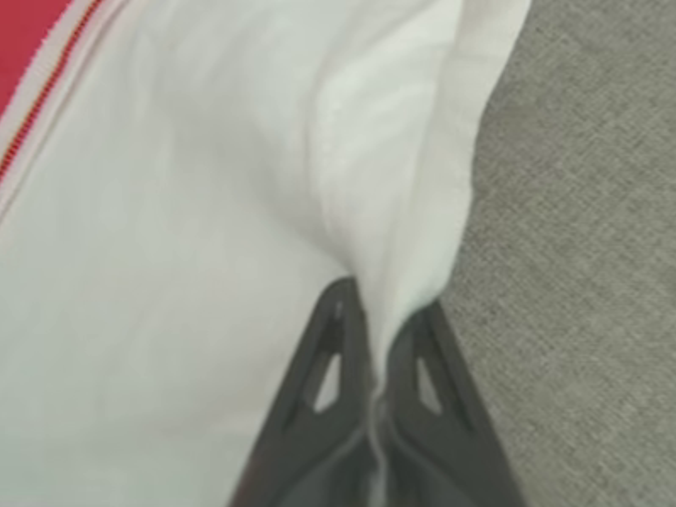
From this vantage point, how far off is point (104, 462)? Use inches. 5.8 in
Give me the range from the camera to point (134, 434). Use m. 0.145 m
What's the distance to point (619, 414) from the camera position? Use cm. 17.9 cm
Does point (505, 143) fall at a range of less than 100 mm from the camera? No
